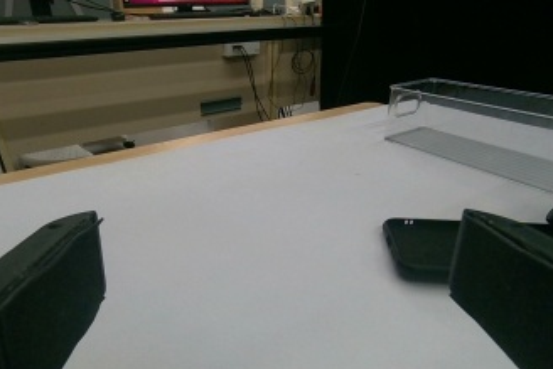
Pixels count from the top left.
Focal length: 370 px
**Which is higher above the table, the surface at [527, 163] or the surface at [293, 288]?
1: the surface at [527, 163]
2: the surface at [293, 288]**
1

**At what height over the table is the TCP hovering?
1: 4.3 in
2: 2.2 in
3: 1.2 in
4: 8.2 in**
1

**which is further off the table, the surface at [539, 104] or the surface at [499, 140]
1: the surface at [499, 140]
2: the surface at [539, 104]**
2

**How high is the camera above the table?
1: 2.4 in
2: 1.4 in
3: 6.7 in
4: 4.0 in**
3

